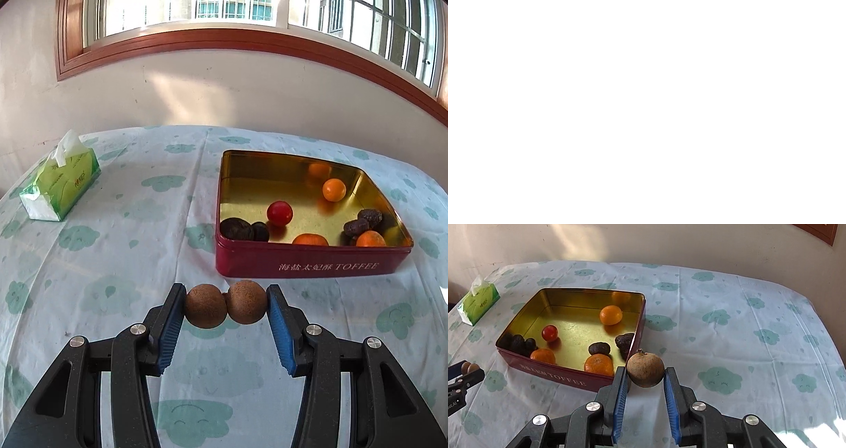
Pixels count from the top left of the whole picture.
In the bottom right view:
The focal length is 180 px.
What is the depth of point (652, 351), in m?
0.28
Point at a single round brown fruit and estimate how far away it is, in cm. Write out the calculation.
Location: (645, 368)
Opposite edges: (629, 359), (661, 380)
Apparent size = √((661 − 629)² + (380 − 359)²) = 38 px
Actual size ≈ 2.5 cm
Distance = focal length × actual size / apparent size = 180 × 2.5 / 38 = 11.8 cm
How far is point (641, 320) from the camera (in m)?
0.28
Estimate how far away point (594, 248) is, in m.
0.64
